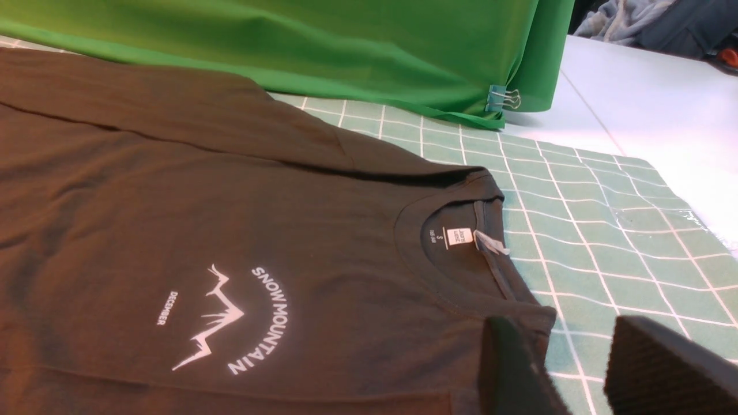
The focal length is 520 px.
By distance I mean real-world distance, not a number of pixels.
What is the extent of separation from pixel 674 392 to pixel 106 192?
41.6cm

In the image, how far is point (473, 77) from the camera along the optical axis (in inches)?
26.47

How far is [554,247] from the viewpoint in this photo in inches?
18.04

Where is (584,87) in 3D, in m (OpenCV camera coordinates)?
(0.350, -0.221, 0.898)

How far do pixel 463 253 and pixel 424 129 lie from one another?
0.848ft

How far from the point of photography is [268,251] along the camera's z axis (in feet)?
1.250

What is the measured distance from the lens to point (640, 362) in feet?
0.322

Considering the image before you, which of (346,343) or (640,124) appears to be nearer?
(346,343)

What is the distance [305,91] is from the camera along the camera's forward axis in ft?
2.198

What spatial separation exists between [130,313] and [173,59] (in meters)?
0.452

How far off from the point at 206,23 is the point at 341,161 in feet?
0.927

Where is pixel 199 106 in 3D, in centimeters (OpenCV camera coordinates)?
(-19.4, -11.9, 56.5)

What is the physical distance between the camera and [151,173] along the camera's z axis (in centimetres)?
44.1

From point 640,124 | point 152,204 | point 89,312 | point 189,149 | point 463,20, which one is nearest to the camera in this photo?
point 89,312

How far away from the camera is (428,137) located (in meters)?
0.622

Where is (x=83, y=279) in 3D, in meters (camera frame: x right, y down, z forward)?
(-0.184, 0.039, 0.326)

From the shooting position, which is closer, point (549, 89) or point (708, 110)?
point (549, 89)

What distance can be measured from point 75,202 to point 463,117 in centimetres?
44.7

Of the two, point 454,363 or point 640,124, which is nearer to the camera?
point 454,363

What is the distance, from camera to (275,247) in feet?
1.267

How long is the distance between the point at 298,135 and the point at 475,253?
236 millimetres

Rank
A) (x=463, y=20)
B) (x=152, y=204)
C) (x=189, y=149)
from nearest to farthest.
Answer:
(x=152, y=204) < (x=189, y=149) < (x=463, y=20)

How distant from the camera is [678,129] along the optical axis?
79.2 centimetres
